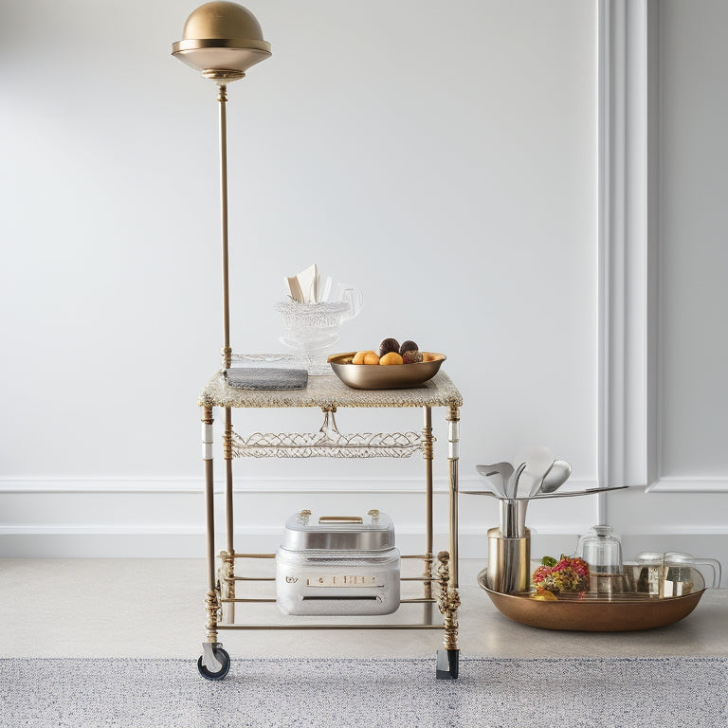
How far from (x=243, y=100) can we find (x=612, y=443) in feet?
5.86

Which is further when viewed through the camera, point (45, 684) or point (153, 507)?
point (153, 507)

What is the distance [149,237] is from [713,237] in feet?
6.54

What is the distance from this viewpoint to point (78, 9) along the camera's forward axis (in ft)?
10.4

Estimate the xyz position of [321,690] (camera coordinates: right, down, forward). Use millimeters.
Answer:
(-107, 829, 2312)

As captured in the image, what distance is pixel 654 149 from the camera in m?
3.17

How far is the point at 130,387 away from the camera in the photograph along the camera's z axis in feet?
10.9

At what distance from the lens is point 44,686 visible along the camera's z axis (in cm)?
233

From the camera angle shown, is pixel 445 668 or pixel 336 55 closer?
pixel 445 668

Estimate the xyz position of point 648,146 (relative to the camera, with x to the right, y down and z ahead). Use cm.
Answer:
(99, -75, 316)

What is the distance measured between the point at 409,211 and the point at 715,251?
1.08m

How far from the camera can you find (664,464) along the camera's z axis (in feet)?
10.7

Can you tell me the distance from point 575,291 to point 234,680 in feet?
5.81

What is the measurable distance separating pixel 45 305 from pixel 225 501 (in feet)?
3.18

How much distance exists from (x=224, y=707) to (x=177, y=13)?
2.29 metres

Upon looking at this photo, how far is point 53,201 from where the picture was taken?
10.7ft

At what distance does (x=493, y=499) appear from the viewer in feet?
11.0

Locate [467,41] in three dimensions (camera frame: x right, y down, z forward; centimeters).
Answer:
(36, -112, 317)

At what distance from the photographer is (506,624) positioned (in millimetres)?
2752

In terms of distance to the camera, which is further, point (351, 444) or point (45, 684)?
point (351, 444)

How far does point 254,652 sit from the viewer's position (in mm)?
2566
